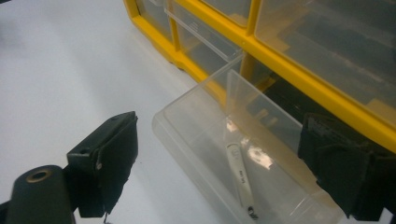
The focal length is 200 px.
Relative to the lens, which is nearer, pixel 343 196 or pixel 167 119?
pixel 343 196

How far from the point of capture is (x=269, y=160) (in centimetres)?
22.5

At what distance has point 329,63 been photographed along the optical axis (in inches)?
4.79

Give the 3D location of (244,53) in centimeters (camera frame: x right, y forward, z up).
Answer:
(3.9, 17.0, 4.9)

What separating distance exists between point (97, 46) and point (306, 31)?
336 millimetres

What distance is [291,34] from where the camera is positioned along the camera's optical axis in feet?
0.43

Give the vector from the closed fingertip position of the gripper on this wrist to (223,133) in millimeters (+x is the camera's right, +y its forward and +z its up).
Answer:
(23, 135, -20)

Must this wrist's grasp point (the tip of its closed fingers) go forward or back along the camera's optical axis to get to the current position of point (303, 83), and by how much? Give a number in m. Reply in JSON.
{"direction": "forward", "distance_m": 0.026}

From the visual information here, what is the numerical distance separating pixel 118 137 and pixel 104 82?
0.27m

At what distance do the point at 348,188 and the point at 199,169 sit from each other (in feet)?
0.26

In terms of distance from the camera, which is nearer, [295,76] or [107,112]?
[295,76]

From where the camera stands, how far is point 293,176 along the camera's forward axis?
0.677 ft

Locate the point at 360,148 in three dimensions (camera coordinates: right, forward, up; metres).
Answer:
(0.051, 0.063, -0.011)

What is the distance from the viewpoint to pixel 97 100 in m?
0.29

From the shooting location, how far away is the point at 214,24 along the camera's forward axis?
18.1 cm

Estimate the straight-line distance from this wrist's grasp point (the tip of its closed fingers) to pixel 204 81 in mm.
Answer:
55

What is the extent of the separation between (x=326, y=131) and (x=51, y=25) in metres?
0.49

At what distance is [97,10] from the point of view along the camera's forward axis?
0.41 meters

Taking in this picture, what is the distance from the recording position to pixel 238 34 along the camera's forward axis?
164 millimetres

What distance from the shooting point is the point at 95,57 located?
1.095 ft

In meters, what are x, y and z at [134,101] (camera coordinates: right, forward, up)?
(-0.087, 0.281, 0.015)

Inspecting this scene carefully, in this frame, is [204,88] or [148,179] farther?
[148,179]

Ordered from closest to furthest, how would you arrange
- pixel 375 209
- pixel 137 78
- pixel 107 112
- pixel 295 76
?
pixel 375 209, pixel 295 76, pixel 107 112, pixel 137 78

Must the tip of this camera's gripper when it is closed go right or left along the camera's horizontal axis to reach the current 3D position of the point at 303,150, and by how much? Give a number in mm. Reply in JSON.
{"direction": "right", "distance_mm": 37}

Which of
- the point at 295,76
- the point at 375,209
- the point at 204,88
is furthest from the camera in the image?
the point at 204,88

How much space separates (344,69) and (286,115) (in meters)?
0.04

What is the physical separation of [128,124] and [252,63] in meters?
0.14
